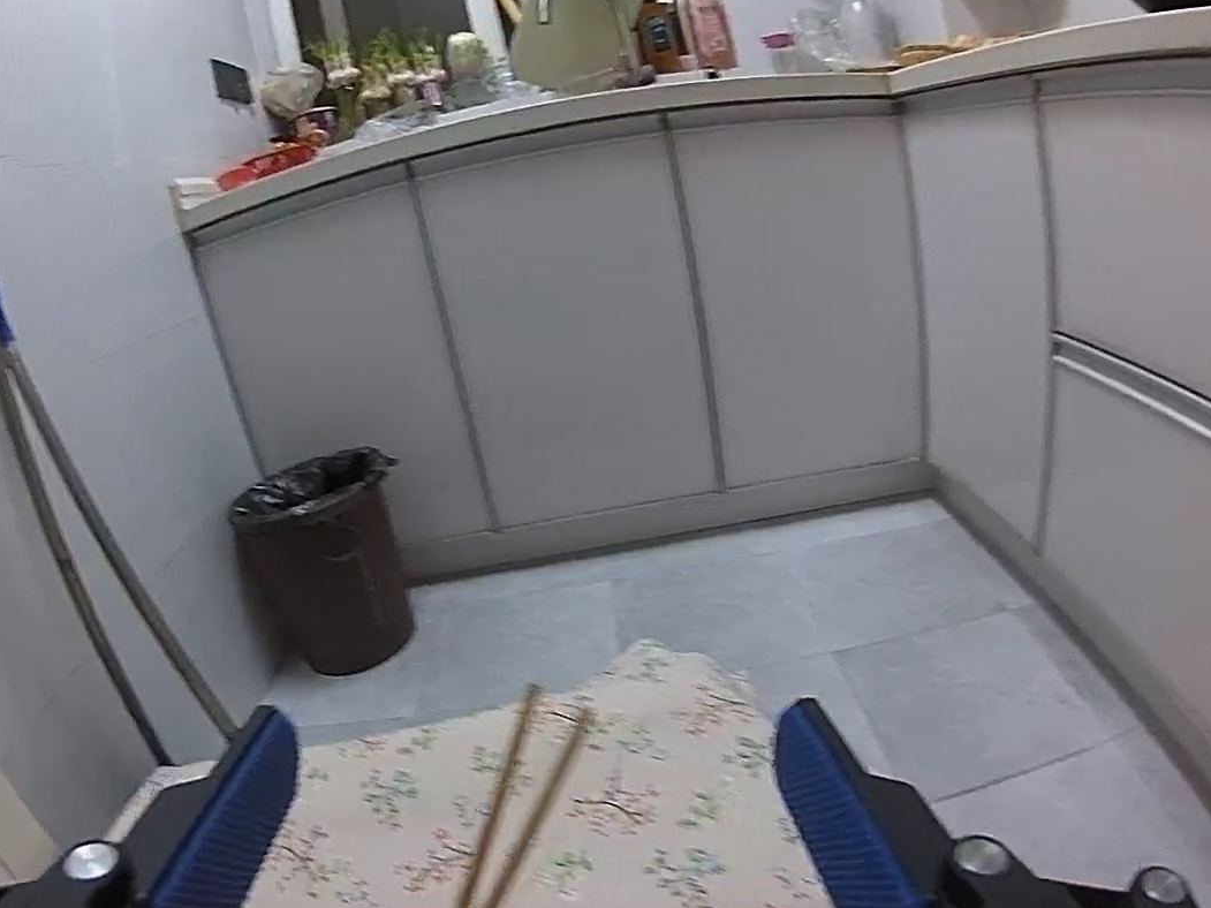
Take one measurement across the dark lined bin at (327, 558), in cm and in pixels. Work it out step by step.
Real size ≈ 36.8 cm
Opposite edges: (309, 458), (333, 676)
Size in the image = √((333 − 309)² + (676 − 458)²) = 219 px
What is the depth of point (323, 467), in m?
1.162
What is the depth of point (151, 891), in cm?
6.8
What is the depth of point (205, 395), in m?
1.059
